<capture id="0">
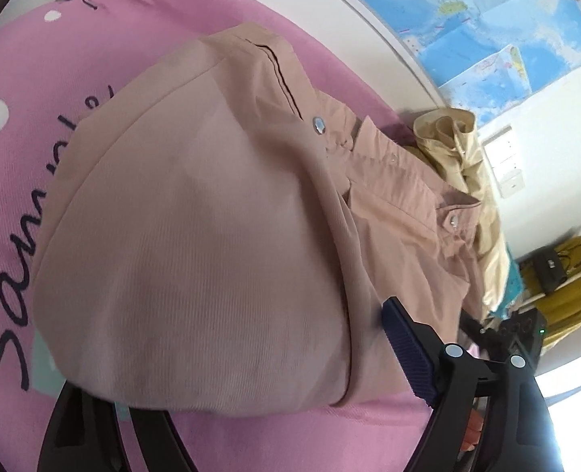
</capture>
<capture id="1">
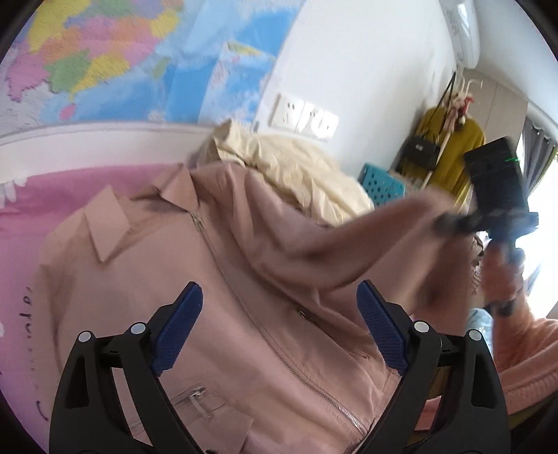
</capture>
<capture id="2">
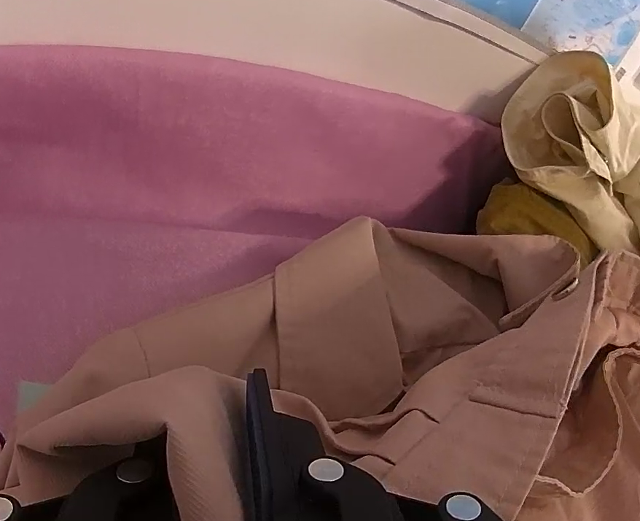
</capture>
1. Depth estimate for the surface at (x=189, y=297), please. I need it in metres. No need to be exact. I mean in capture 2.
About 0.24 m.
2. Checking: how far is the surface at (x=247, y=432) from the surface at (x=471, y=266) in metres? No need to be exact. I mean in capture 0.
Roughly 0.34 m.
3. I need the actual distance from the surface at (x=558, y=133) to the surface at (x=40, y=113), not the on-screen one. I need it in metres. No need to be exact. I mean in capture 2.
0.36 m or so.
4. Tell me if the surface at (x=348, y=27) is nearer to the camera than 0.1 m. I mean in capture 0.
No
